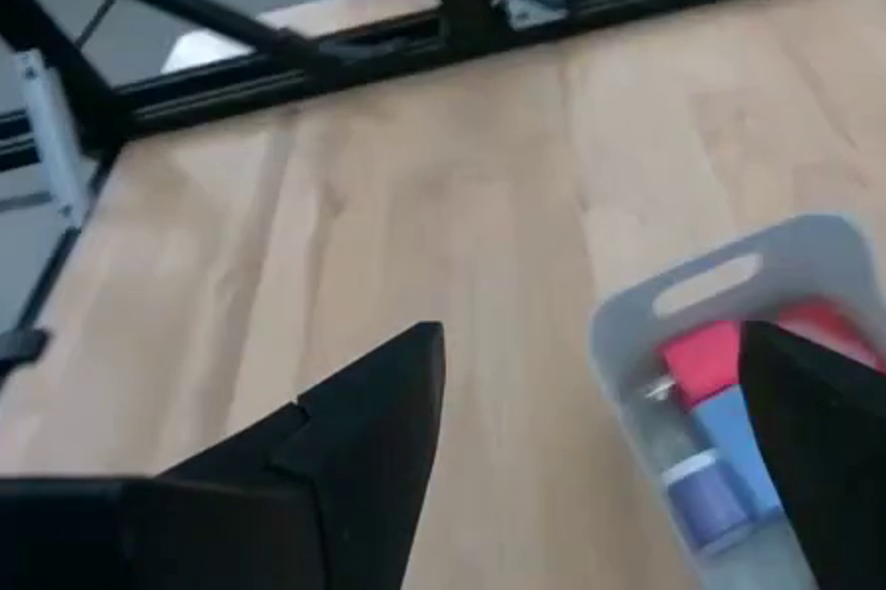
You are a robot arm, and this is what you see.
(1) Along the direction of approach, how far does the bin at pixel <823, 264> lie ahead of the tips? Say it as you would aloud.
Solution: one hundred eighty-nine millimetres
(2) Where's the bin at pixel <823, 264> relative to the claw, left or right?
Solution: right
